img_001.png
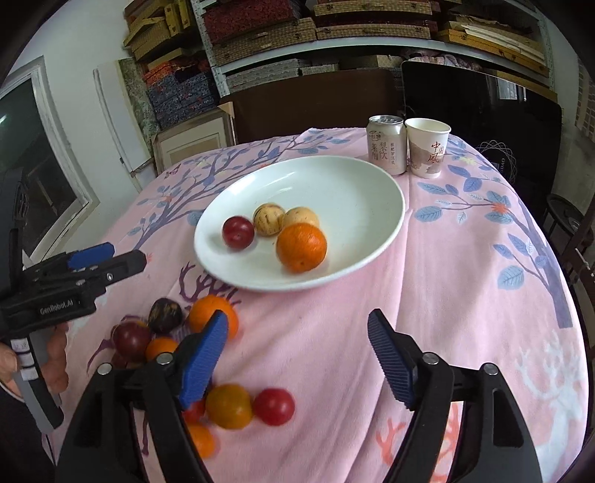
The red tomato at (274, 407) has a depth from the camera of 12.7 centimetres.
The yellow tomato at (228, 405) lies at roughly 12.5 centimetres from the camera.
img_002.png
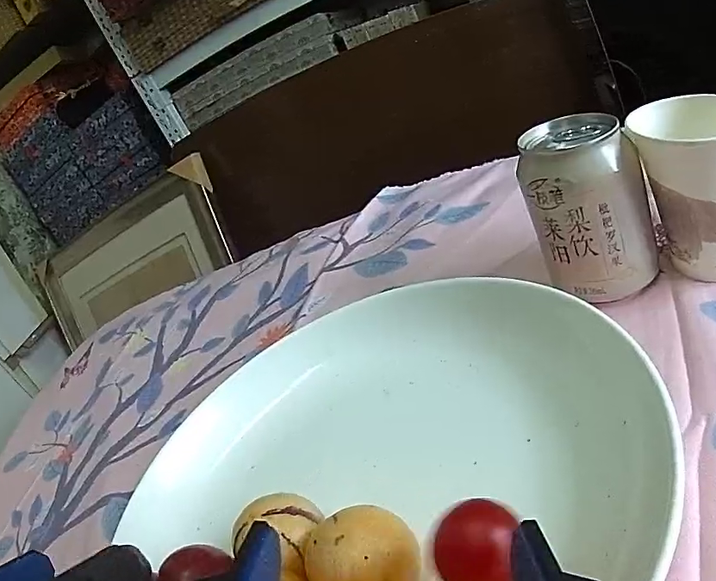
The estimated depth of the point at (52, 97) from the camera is 128.8 centimetres.
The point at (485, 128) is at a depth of 98.2 centimetres.
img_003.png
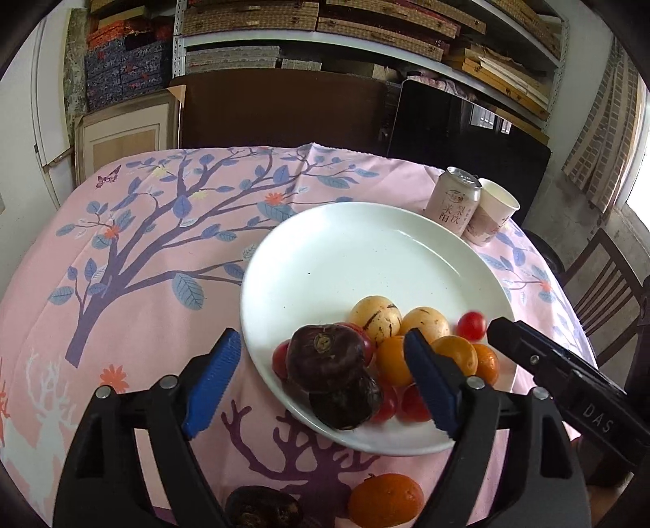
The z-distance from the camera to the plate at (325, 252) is 25.1 centimetres.
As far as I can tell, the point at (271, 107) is 82.1 centimetres from the camera.
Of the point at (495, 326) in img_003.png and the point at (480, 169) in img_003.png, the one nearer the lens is the point at (495, 326) in img_003.png.
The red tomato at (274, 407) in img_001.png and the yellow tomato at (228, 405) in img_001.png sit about 3.1 centimetres from each other.
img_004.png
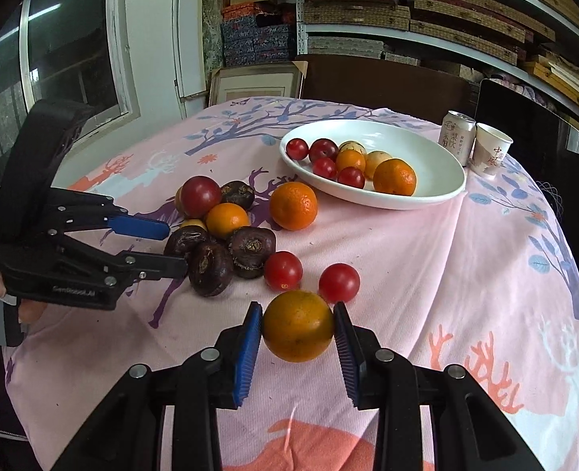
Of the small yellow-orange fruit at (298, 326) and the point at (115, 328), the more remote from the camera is the point at (115, 328).
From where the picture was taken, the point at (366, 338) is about 8.4 centimetres away.
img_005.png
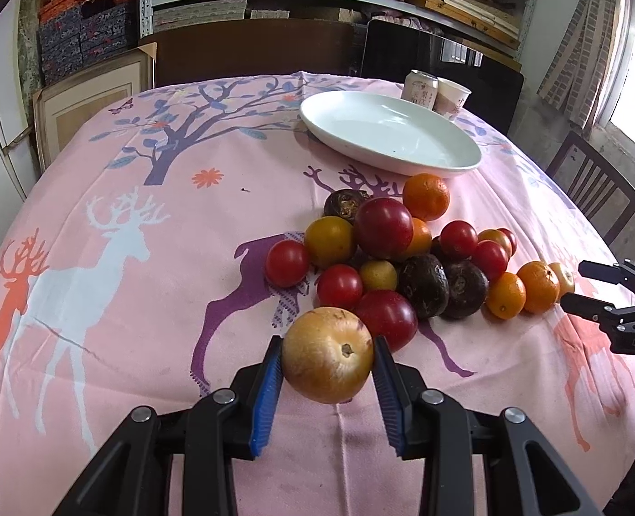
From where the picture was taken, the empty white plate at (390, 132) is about 37.8 centimetres away.
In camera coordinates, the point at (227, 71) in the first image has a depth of 87.3 centimetres.
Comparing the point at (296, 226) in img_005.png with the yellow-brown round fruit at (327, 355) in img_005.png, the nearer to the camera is the yellow-brown round fruit at (327, 355) in img_005.png.
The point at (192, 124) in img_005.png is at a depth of 34.5 centimetres.
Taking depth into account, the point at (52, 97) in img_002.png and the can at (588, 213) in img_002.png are 154.7 centimetres apart.
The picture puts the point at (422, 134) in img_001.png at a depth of 25.4 centimetres.
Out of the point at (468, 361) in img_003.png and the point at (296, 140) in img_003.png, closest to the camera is the point at (468, 361) in img_003.png.
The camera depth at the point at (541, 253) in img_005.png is 24.7 centimetres.
